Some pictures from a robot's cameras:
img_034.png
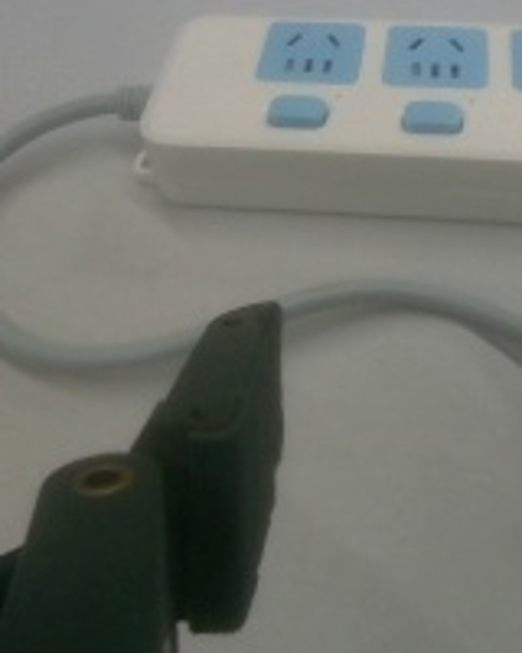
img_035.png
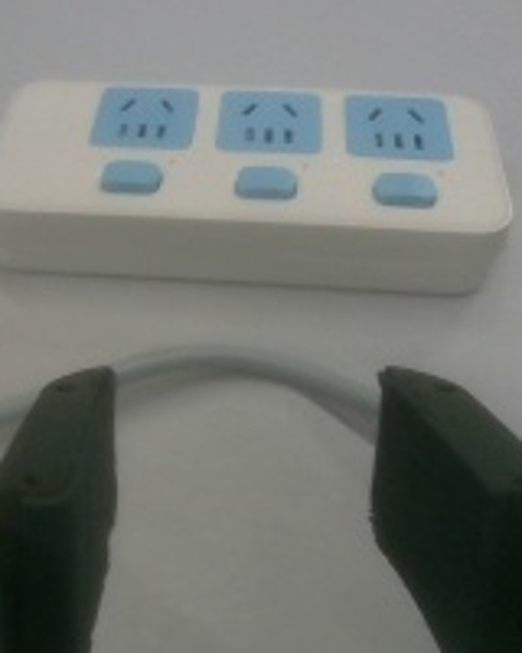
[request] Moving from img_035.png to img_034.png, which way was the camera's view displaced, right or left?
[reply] left
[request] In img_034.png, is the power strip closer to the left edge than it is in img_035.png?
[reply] no
